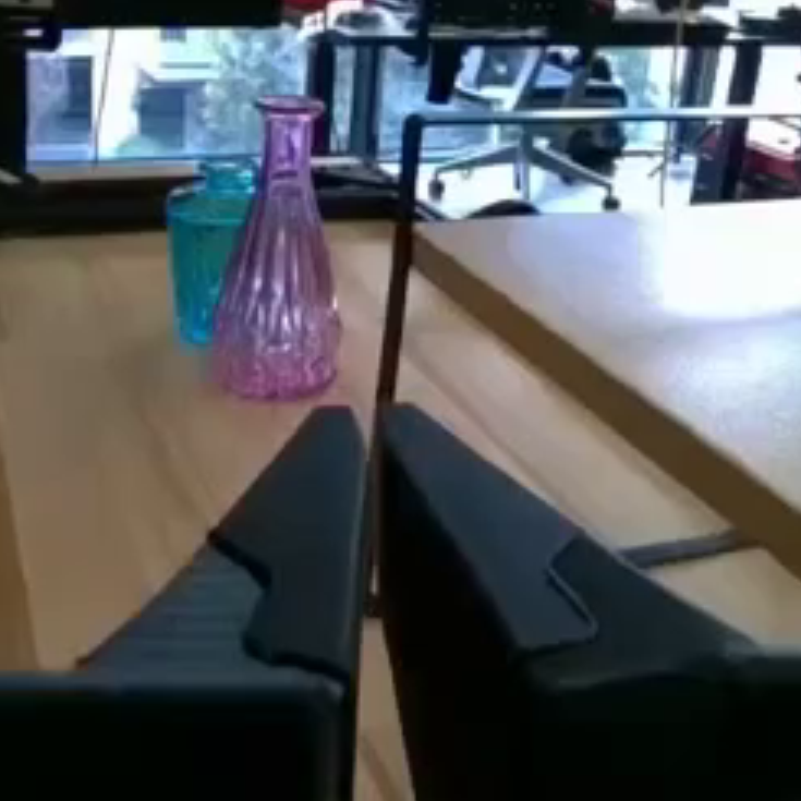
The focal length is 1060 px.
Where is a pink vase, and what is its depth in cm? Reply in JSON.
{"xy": [279, 312], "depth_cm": 52.5}
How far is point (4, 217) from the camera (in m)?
0.748
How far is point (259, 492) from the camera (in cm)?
8.3
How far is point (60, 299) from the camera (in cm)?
64.8
